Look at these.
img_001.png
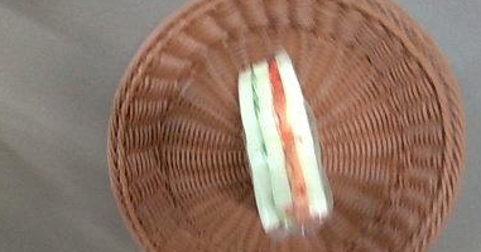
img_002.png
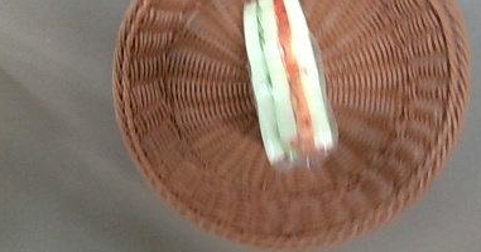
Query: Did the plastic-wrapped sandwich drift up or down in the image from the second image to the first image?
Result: down
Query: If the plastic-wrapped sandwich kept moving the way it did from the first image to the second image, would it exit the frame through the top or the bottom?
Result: the top
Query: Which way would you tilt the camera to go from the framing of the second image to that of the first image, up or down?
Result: up
